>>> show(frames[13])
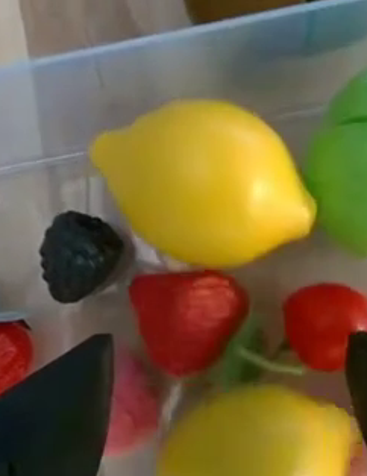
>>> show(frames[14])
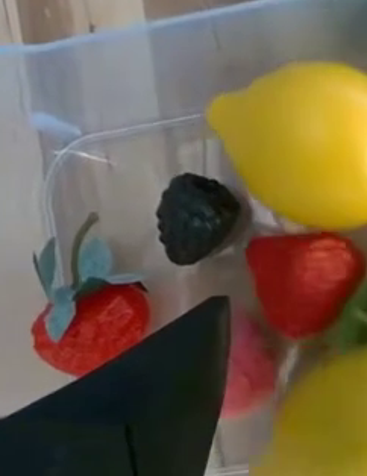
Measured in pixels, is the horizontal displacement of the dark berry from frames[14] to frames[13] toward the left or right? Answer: Left.
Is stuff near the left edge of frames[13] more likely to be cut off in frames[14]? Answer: No.
